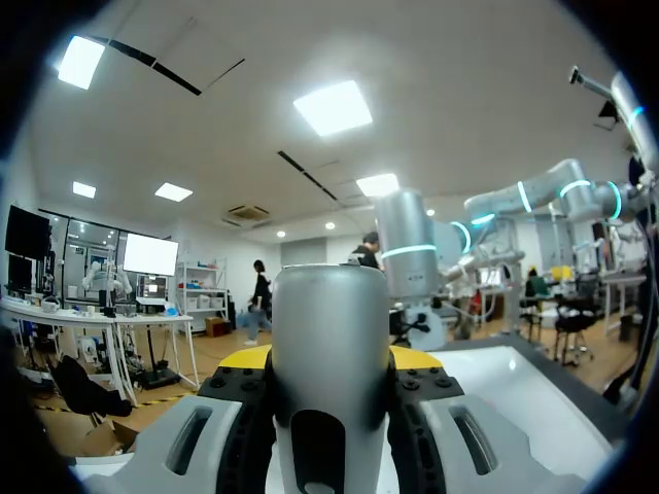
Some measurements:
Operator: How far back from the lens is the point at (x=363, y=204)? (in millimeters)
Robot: 4174 mm
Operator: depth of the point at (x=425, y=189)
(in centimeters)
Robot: 351.0 cm
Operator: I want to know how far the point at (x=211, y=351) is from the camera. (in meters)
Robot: 2.780 m
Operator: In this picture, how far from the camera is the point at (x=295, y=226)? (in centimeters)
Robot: 507.5 cm
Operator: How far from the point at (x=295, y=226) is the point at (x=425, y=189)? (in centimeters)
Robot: 303.0 cm
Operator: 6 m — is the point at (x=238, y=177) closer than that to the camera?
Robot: Yes
